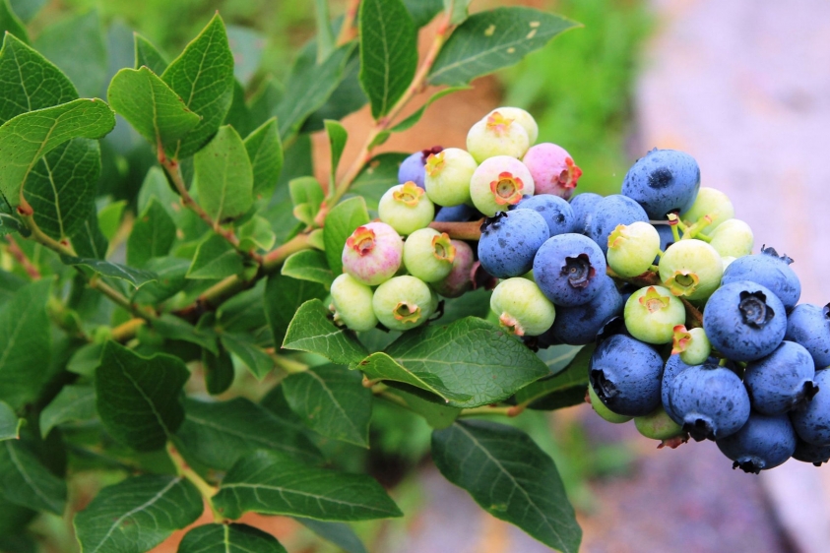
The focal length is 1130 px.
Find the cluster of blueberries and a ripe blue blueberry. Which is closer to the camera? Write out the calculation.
Cluster of blueberries: pixel (619, 292), depth ≈ 21.8 cm
Ripe blue blueberry: pixel (744, 321), depth ≈ 19.5 cm
Compare the depths: 19.5 < 21.8
Closer: ripe blue blueberry
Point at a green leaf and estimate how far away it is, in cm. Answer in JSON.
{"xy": [300, 492], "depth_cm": 25.3}
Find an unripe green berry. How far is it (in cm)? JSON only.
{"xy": [691, 269], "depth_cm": 20.4}
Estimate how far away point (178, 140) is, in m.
0.246
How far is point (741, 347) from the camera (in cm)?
19.5
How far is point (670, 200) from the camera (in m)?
0.223
